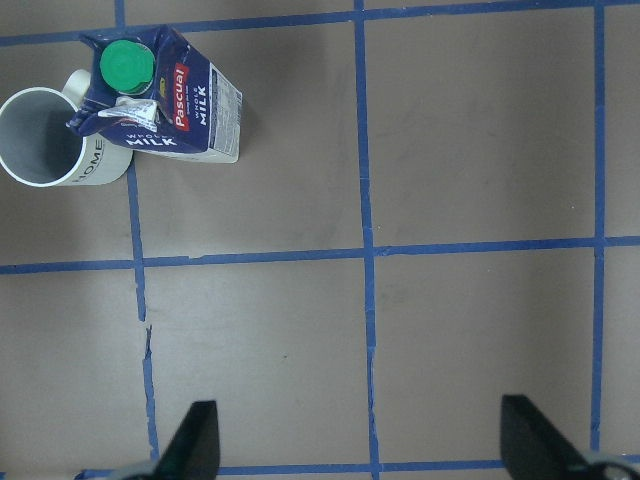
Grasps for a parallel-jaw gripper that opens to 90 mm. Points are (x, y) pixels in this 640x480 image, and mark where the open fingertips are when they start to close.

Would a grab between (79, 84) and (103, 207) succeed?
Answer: No

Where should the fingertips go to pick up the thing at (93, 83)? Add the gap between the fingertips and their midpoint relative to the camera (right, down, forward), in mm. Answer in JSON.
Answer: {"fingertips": [[130, 152], [145, 15]], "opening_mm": 86, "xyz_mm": [-118, -99, 298]}

